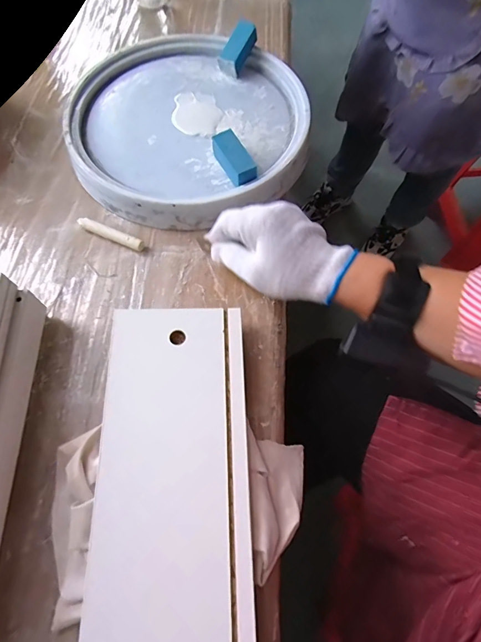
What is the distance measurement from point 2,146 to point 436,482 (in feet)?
2.110

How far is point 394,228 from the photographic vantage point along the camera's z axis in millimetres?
1331

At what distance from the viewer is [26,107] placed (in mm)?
504

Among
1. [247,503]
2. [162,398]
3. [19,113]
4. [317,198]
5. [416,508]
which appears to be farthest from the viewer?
[317,198]

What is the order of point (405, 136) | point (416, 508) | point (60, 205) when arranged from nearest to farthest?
point (416, 508) → point (60, 205) → point (405, 136)

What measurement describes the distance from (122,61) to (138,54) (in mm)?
26

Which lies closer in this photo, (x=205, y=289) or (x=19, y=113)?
(x=205, y=289)

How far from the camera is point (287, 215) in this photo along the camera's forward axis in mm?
333

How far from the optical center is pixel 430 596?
38.8cm

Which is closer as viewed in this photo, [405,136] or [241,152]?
[241,152]

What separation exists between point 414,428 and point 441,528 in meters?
0.104

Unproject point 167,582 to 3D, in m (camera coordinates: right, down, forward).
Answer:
(-0.059, 0.212, 0.299)

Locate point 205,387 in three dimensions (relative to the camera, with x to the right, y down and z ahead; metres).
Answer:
(-0.032, 0.060, 0.334)

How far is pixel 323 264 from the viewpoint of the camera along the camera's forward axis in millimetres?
323

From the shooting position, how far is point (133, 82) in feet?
1.639

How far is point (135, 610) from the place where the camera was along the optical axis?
11.00 inches

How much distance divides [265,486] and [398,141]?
3.136 ft

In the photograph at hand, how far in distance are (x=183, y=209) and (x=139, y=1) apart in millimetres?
462

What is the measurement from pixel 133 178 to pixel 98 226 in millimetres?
71

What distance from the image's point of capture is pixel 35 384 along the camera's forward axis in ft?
1.155

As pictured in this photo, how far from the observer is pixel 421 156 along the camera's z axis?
0.915m

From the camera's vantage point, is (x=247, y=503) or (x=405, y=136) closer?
(x=247, y=503)

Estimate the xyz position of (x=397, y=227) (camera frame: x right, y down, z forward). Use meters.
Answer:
(0.567, -0.338, 1.338)
